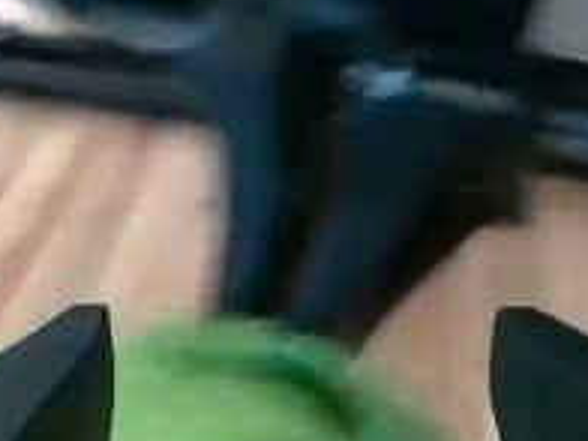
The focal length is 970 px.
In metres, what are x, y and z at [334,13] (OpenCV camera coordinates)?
(0.008, -0.043, 0.200)

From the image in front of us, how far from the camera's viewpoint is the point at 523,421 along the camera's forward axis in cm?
10.0

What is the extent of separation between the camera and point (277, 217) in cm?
20.2

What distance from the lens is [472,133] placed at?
0.594 feet

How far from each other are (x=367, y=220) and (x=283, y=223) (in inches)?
0.76

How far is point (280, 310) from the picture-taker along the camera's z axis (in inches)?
7.91

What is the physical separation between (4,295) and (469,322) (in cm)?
26.5

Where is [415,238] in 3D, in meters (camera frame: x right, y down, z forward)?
(0.025, 0.004, 0.207)

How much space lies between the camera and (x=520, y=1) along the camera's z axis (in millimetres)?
195

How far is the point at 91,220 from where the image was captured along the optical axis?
60.8 cm

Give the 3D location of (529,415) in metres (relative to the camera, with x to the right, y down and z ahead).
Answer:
(0.023, 0.019, 0.098)

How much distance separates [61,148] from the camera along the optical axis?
0.668 metres

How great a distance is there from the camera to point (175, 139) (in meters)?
0.683

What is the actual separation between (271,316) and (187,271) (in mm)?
382

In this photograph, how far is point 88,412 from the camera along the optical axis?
91 mm
